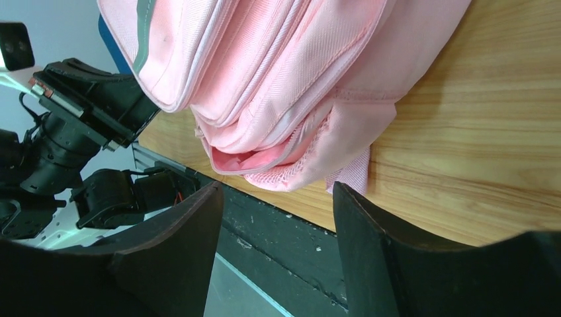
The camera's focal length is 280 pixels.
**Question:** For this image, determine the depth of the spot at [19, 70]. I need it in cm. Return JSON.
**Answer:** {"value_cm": 27.4}

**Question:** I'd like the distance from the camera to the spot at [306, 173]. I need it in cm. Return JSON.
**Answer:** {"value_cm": 16.9}

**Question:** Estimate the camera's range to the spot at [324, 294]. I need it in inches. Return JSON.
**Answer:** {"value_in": 10.2}

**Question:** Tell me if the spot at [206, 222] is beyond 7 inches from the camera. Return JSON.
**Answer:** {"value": false}

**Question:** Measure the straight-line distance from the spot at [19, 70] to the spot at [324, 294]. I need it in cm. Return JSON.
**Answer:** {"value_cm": 36.3}

